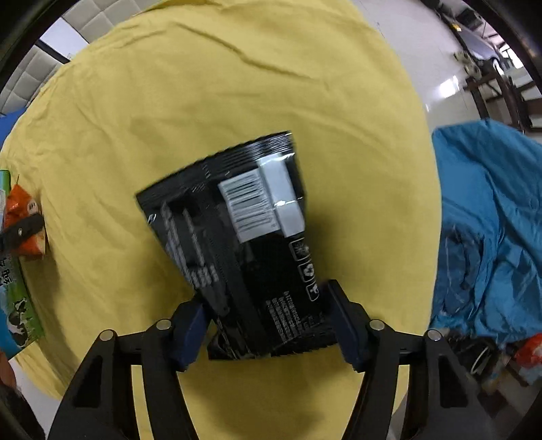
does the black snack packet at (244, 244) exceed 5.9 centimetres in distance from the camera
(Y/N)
Y
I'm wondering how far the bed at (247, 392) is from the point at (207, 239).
I don't see any bed in this image.
